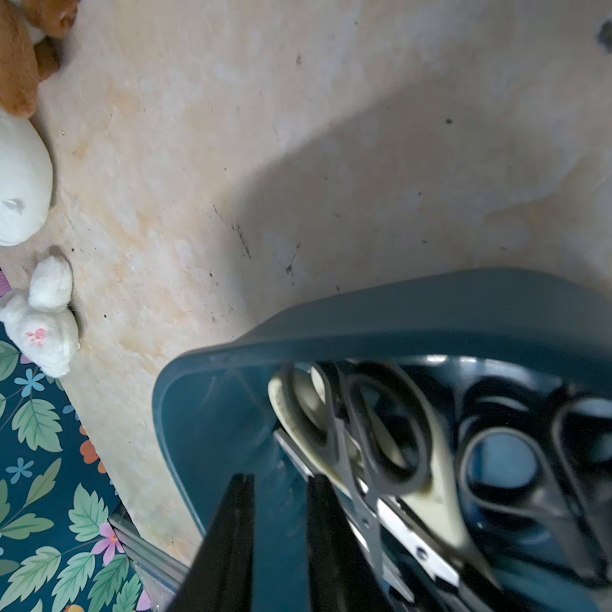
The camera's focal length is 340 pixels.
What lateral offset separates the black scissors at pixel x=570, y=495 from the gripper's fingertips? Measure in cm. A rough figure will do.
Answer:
Right: 9 centimetres.
